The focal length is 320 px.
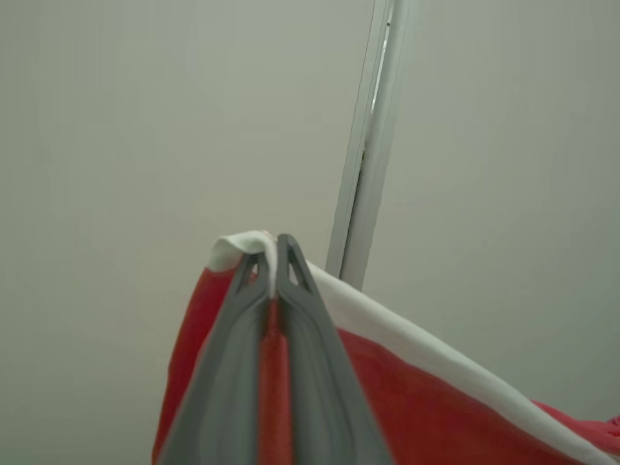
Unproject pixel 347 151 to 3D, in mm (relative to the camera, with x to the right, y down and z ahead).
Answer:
(56, -125, 489)

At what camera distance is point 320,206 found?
0.486 m

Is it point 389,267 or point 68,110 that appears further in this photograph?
point 389,267

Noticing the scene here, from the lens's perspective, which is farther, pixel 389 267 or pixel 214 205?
pixel 389 267

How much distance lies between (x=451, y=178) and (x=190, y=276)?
0.455 metres

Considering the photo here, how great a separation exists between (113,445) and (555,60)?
98.4cm

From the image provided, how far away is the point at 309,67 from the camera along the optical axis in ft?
1.484

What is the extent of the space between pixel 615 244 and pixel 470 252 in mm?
406

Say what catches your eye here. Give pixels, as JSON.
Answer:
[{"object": "garment", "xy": [416, 417]}]

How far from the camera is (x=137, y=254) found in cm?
39.8

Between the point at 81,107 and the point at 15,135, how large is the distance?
0.271ft

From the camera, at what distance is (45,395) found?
0.375 meters

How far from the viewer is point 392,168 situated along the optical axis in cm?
52.4

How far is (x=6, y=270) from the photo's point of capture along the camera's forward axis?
13.50 inches

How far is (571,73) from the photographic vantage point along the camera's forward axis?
2.039ft

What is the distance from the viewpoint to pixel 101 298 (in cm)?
38.8

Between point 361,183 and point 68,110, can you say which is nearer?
point 68,110

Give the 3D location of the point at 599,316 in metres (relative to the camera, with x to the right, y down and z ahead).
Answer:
(0.649, 0.190, 0.746)
